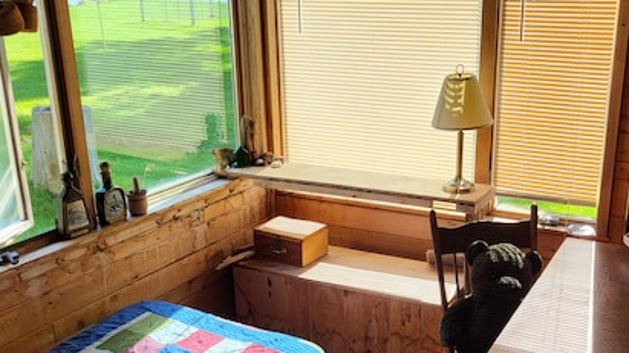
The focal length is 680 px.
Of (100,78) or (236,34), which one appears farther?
(236,34)

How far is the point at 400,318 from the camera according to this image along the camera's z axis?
3.04 metres

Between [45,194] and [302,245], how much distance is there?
3.85ft

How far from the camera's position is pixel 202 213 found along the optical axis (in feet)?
11.0

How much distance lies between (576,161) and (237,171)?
1.63 m

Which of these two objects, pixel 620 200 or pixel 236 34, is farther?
pixel 236 34

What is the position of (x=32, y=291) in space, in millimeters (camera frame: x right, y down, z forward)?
(-1027, 423, 2579)

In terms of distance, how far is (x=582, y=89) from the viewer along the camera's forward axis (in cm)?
283

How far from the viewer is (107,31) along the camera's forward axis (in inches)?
114

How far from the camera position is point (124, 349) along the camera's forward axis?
2.56 metres

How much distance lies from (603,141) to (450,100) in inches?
26.2

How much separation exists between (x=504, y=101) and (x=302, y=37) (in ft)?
3.60

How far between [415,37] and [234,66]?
965 millimetres

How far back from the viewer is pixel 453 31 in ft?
10.2

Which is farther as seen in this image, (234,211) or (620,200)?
(234,211)

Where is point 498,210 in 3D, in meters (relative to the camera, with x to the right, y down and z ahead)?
(0.87, 0.16, 3.17)

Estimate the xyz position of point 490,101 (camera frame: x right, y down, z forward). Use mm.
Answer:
(790, -337, 3042)

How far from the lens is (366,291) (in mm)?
3076

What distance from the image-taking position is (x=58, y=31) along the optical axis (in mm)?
2648

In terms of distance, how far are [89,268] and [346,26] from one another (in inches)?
64.0

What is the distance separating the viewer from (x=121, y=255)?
2.94 meters
